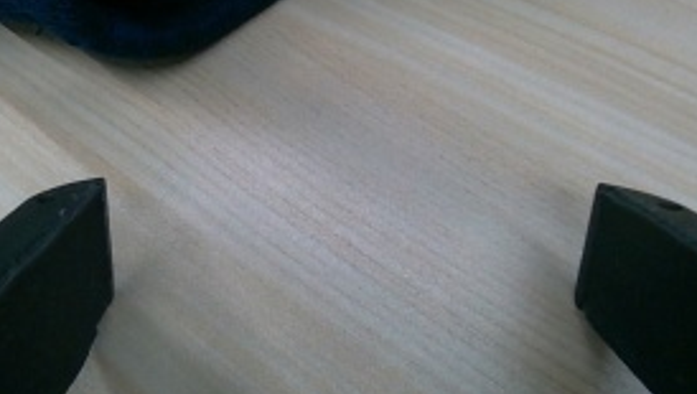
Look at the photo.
1. How far back from the lens is the point at <629, 3>?
It's 141 mm away.
2. Of the point at <593, 245> and the point at <504, 245>, is the latter farther from the camera? Answer yes or no.
yes
3. What is the distance between the camera and the point at <141, 339>?
Looks like 97 mm.
